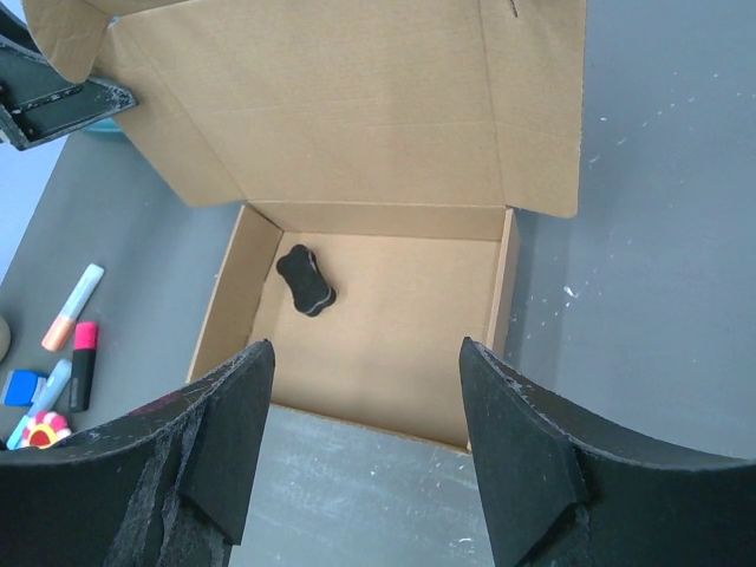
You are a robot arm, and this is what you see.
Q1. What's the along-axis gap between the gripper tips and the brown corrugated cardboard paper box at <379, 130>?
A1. 0.212 m

